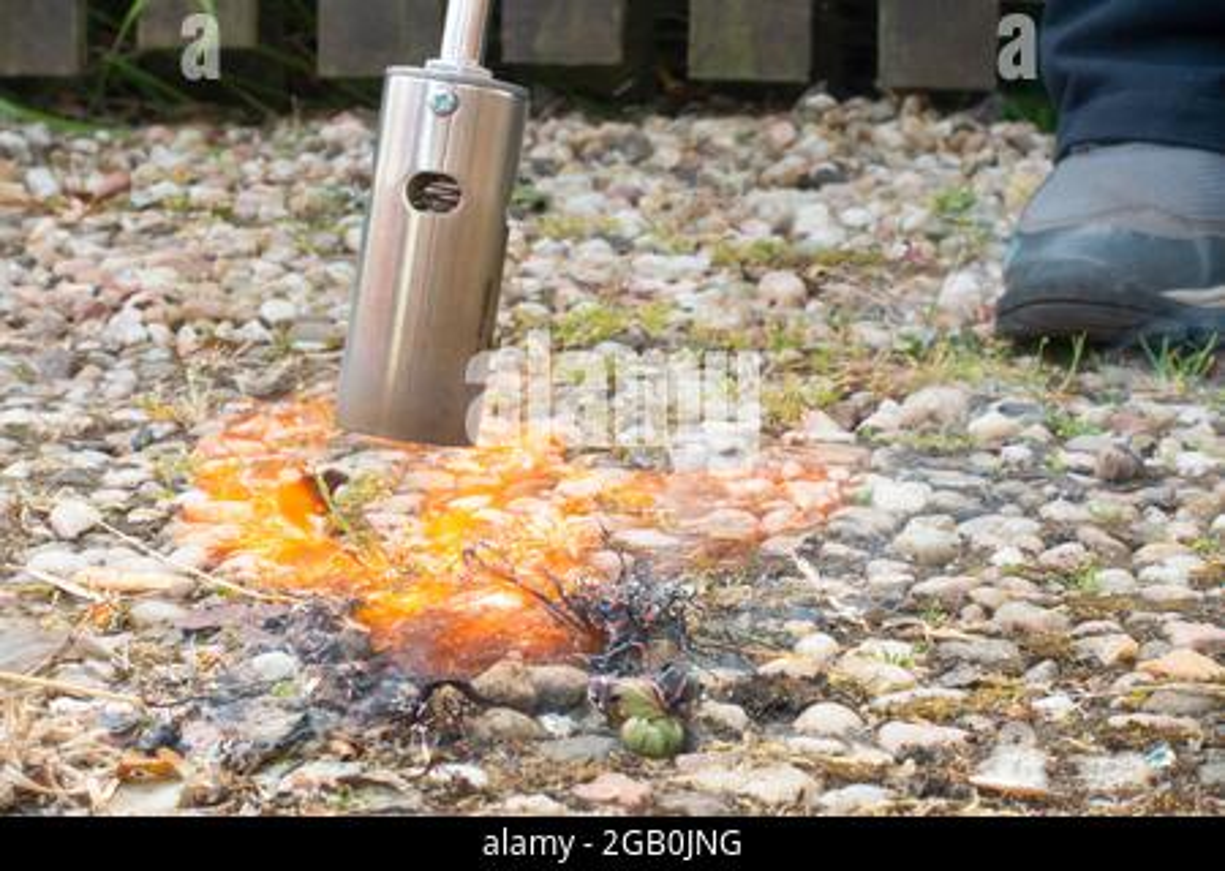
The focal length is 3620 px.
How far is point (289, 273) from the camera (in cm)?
174.5
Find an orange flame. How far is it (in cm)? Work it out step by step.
Location: (458, 532)
Opposite edges: (186, 526), (818, 521)
Size in pixels = √((818 - 186)² + (526 - 521)²) = 632 px
Actual size ≈ 23.2 cm
Depth = focal length · actual size / size in pixels = 3620 · 23.2 / 632 = 132.9 cm
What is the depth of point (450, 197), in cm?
123.6
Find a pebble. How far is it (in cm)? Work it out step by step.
Location: (758, 782)
Opposite edges: (684, 777), (818, 787)
Size in pixels = √((818 - 684)² + (787 - 777)²) = 134 px
Actual size ≈ 4.1 cm
Depth = focal length · actual size / size in pixels = 3620 · 4.1 / 134 = 110.8 cm
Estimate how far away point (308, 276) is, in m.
1.734
